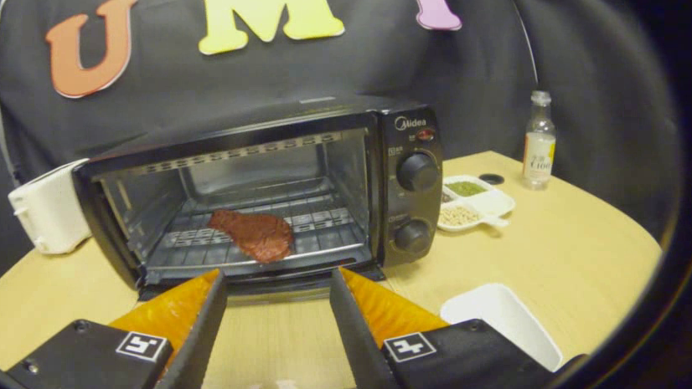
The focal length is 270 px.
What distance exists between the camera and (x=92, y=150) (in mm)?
455

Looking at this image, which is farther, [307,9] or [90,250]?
[307,9]

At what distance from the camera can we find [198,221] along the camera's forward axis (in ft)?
1.088

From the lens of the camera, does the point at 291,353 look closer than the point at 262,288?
Yes

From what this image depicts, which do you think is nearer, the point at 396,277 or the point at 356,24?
the point at 396,277

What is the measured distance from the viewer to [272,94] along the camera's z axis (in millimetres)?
563

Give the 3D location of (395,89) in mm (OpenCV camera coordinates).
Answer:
(141, -302, 638)

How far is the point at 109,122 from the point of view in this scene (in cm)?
45.1

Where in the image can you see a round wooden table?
(576, 256)

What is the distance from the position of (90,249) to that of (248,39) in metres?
0.627

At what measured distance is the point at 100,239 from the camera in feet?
0.581

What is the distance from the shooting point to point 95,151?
461mm

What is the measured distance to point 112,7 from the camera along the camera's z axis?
0.316 m

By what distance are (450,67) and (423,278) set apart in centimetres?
66.3

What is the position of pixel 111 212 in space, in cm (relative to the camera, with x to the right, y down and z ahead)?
(-21.6, 2.8, 18.3)

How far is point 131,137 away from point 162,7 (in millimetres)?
408

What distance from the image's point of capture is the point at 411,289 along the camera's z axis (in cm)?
26.9

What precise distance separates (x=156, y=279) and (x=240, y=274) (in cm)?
9.7
